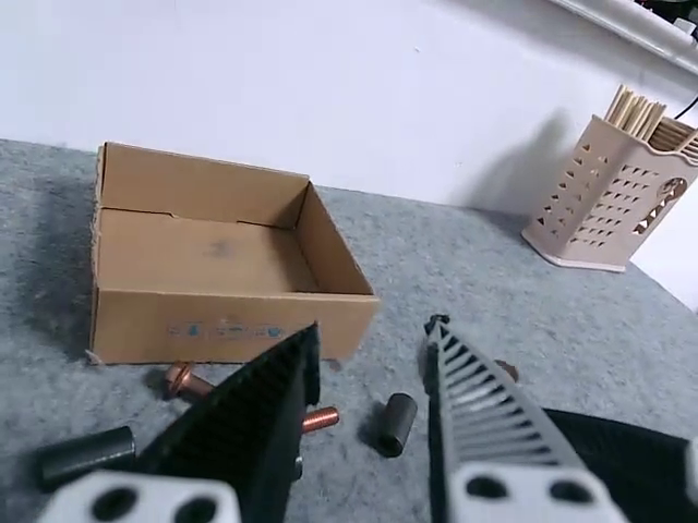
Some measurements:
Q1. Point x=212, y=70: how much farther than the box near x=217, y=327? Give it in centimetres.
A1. 15.4

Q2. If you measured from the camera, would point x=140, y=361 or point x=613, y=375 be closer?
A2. point x=140, y=361

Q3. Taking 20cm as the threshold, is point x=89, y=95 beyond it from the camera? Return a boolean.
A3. true

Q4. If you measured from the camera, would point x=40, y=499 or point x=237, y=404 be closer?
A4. point x=237, y=404

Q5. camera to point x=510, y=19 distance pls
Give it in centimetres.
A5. 48.0

